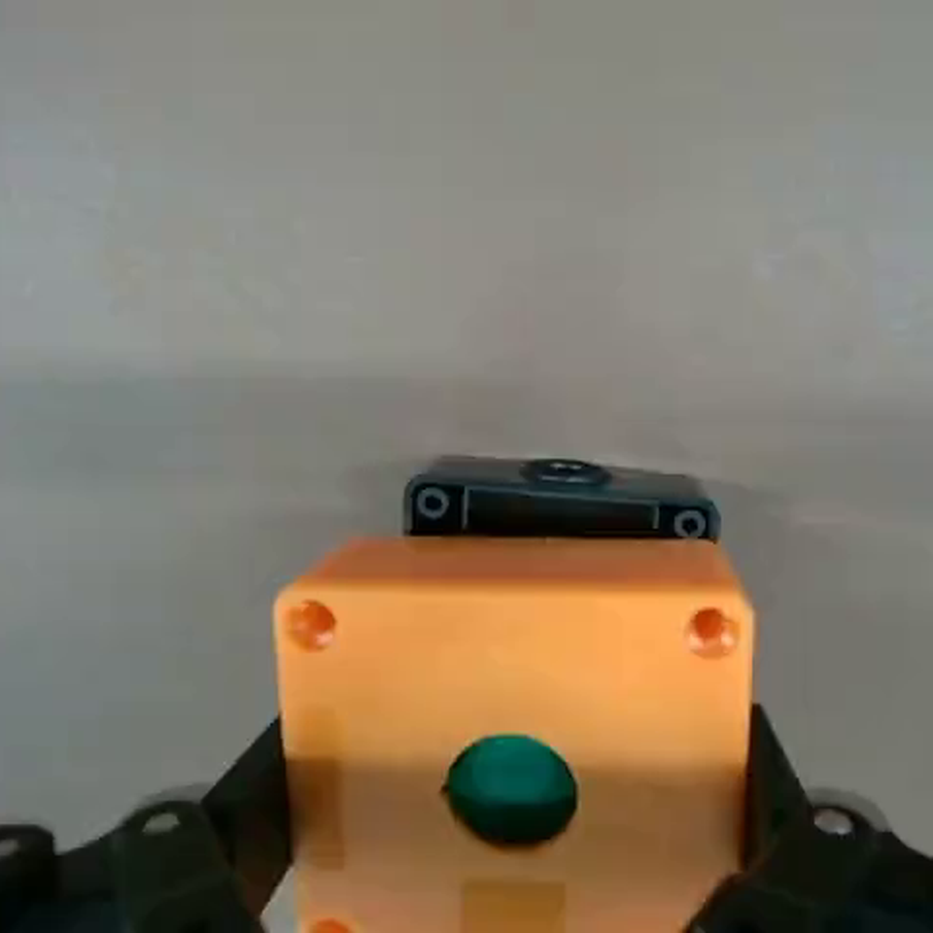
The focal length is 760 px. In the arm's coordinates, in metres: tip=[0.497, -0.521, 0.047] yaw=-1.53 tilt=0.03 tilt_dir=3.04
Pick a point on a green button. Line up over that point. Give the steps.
Green button: pixel (512, 790)
Where the gripper would land: (529, 721)
Gap right in the picture: about -0.001 m
Gap up in the picture: about 0.003 m
Picture right, in the arm's axes = (cos(yaw), sin(yaw)) = (cos(-1.53), sin(-1.53)) = (0.041, -0.999)
Picture up, in the arm's axes = (-sin(yaw), cos(yaw)) = (0.999, 0.041)
Move = gap right * picture right + gap up * picture up = -0.001 * (0.041, -0.999) + 0.003 * (0.999, 0.041) = (0.003, 0.001) m
New position = tip + move = (0.497, -0.521) + (0.003, 0.001) = (0.500, -0.520) m
Length of the move = sqrt(0.003^2 + 0.001^2) = 0.003 m
Already lined up (within 0.02 m)? 0.003 < 0.02, so yes
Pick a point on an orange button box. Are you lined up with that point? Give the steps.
Orange button box: pixel (508, 659)
Where the gripper would land: (529, 721)
Gap right in the picture: about -0.001 m
Gap up in the picture: about 0.026 m
Picture right, in the arm's axes = (cos(yaw), sin(yaw)) = (cos(-1.53), sin(-1.53)) = (0.041, -0.999)
Picture up, in the arm's axes = (-sin(yaw), cos(yaw)) = (0.999, 0.041)
Move = gap right * picture right + gap up * picture up = -0.001 * (0.041, -0.999) + 0.026 * (0.999, 0.041) = (0.026, 0.002) m
New position = tip + move = (0.497, -0.521) + (0.026, 0.002) = (0.523, -0.519) m
Length of the move = sqrt(0.026^2 + 0.002^2) = 0.026 m
Lined up (within 0.02 m)? 0.026 >= 0.02, so no
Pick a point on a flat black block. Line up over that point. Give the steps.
Flat black block: pixel (564, 500)
Where the gripper would land: (529, 721)
Gap right in the picture: about 0.007 m
Gap up in the picture: about 0.044 m
Picture right, in the arm's axes = (cos(yaw), sin(yaw)) = (cos(-1.53), sin(-1.53)) = (0.041, -0.999)
Picture up, in the arm's axes = (-sin(yaw), cos(yaw)) = (0.999, 0.041)
Move = gap right * picture right + gap up * picture up = 0.007 * (0.041, -0.999) + 0.044 * (0.999, 0.041) = (0.044, -0.005) m
New position = tip + move = (0.497, -0.521) + (0.044, -0.005) = (0.541, -0.526) m
Length of the move = sqrt(0.044^2 + (-0.005)^2) = 0.044 m
Already lined up (within 0.02 m)? 0.044 >= 0.02, so no
